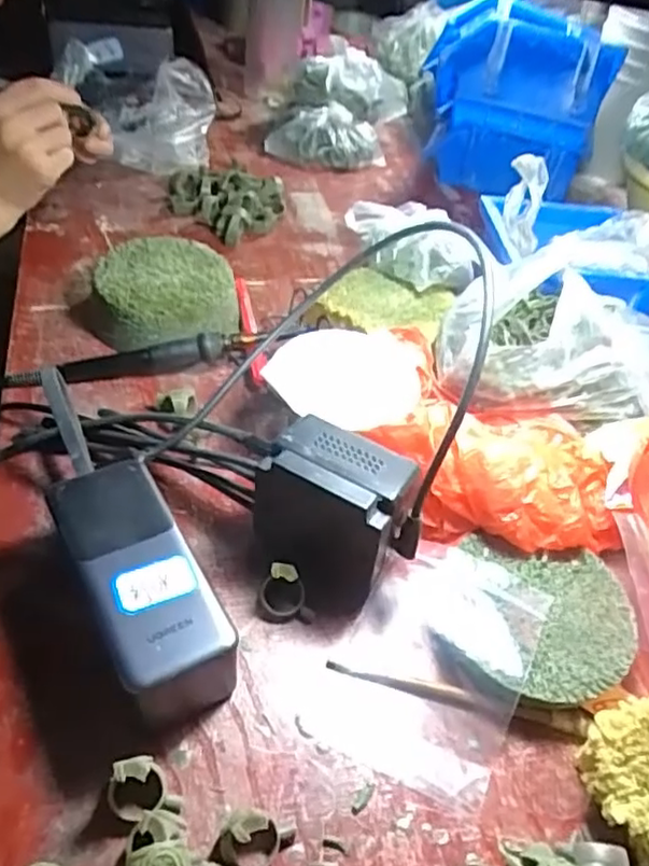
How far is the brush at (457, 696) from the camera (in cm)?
35.6
